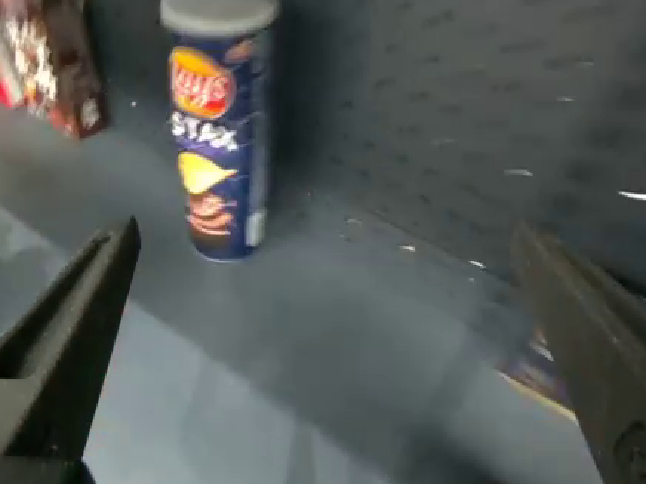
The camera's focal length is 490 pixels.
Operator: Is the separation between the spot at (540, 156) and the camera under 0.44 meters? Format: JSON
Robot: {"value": true}
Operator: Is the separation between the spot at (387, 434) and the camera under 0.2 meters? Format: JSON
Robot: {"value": false}
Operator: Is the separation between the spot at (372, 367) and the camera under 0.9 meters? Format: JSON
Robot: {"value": true}
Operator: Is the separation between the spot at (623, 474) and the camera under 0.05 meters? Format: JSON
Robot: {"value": false}
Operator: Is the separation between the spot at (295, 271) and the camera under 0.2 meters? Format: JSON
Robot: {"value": false}
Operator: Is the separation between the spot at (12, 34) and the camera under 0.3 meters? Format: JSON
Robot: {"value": false}
